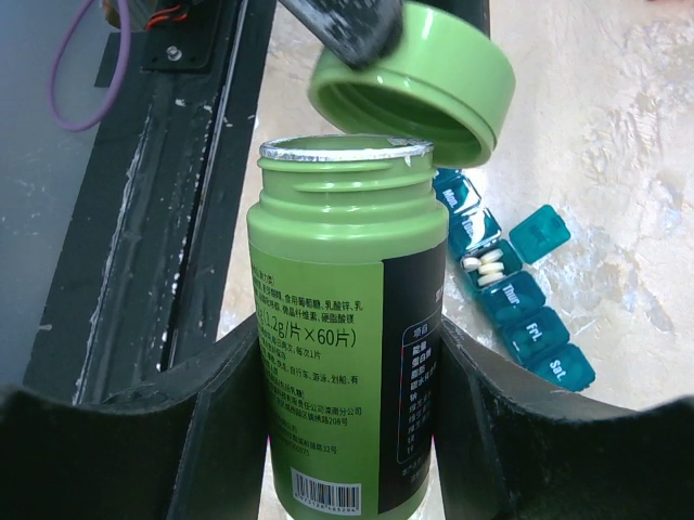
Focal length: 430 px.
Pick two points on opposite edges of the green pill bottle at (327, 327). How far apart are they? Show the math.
Real size ≈ 4.4 cm
Opposite edges: (258, 327), (439, 327)
Size in pixels = 439 - 258 = 181 px
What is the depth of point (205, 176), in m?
0.38
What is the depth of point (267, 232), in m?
0.09
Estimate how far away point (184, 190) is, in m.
0.38
